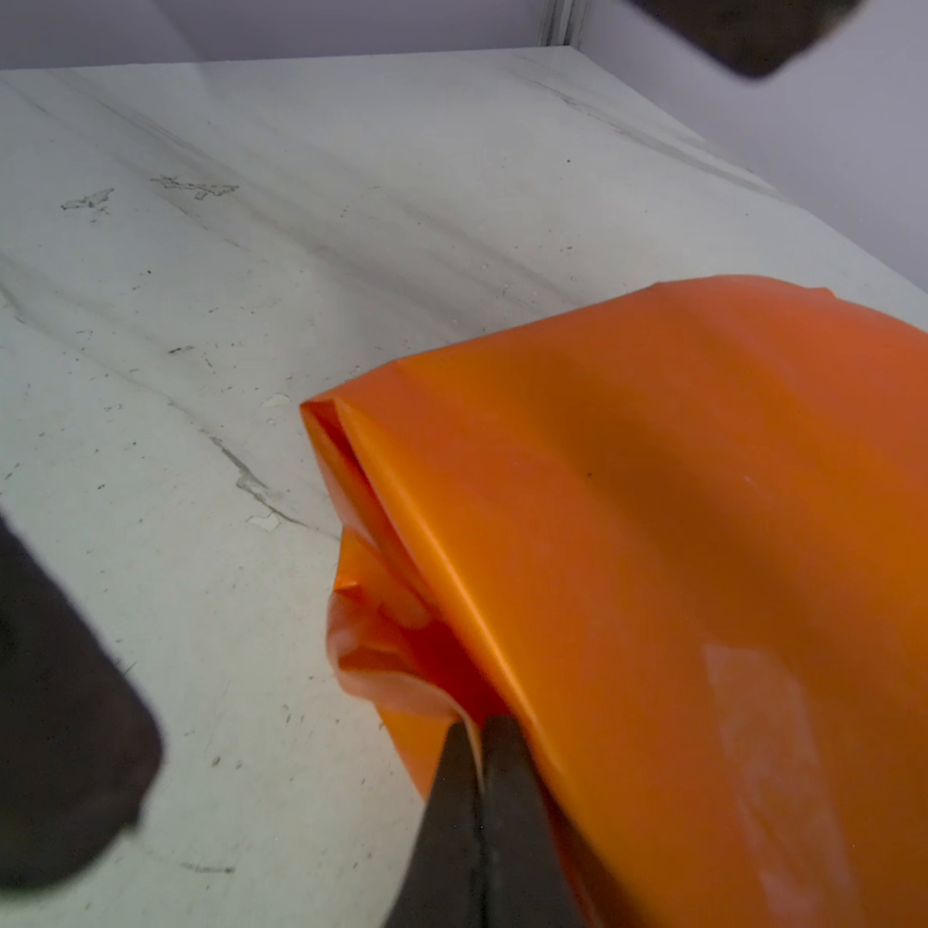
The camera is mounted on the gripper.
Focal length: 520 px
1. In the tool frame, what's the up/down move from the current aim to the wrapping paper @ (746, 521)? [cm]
2.3 up
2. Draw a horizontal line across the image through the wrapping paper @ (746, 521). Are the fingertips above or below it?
below
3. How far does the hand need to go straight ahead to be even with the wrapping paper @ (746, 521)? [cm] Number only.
3.6
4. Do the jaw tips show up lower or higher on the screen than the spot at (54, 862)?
higher
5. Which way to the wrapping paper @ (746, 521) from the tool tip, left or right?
right
